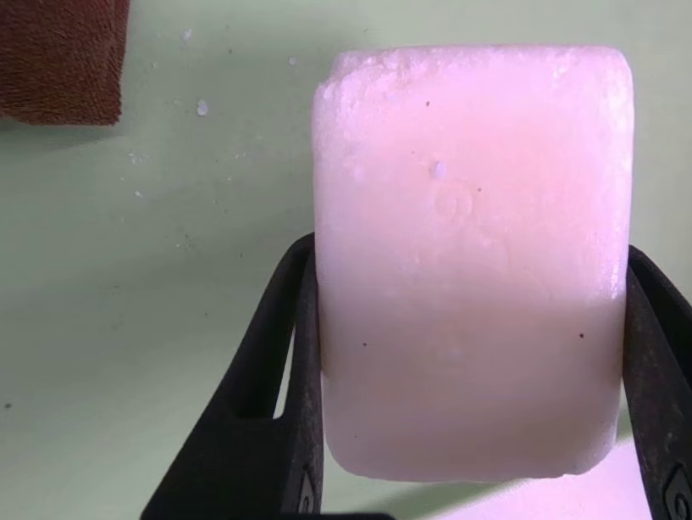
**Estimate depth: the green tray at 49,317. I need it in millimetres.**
190 mm

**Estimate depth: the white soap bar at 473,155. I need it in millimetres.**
102 mm

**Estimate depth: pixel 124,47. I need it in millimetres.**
182 mm

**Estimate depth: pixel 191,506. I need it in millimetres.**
73 mm

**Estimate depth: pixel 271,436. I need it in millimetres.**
81 mm

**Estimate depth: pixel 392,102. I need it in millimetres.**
103 mm

